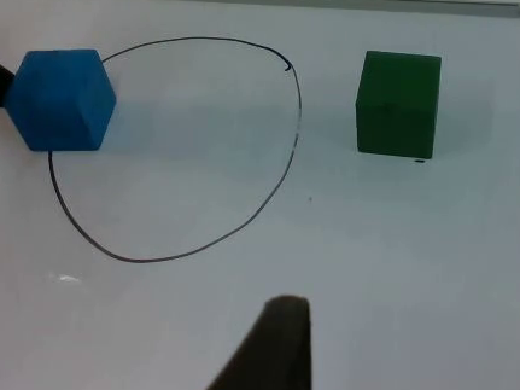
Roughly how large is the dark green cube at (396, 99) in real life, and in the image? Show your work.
Real size ≈ 6.7 cm
Edges: (392, 155), (401, 53)
Apparent size = √((401 − 392)² + (155 − 53)²) = 102 px
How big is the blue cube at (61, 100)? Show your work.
Real size ≈ 7.4 cm
Edges: (5, 100), (115, 100)
Apparent size = 115 − 5 = 110 px
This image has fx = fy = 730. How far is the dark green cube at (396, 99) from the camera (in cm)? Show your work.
Distance = focal length × real size ÷ apparent size = 730 × 6.7 ÷ 102 = 48.0 cm
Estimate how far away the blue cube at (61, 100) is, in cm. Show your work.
Distance = focal length × real size ÷ apparent size = 730 × 7.4 ÷ 110 = 49.1 cm
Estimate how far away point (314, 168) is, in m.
0.487
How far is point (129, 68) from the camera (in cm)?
56.9
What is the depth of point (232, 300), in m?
0.426
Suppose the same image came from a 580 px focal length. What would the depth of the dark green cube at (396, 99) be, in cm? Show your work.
Distance = focal length × real size ÷ apparent size = 580 × 6.7 ÷ 102 = 38.1 cm
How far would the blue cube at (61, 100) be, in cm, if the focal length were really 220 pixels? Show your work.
Distance = focal length × real size ÷ apparent size = 220 × 7.4 ÷ 110 = 14.8 cm
